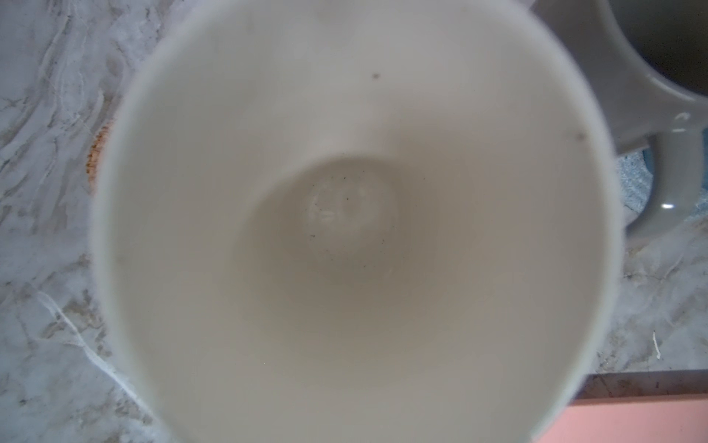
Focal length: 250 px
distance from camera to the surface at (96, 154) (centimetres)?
18.9 centimetres
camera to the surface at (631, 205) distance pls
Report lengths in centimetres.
18.9 centimetres
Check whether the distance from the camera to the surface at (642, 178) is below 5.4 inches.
nope
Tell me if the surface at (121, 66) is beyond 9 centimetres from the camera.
yep
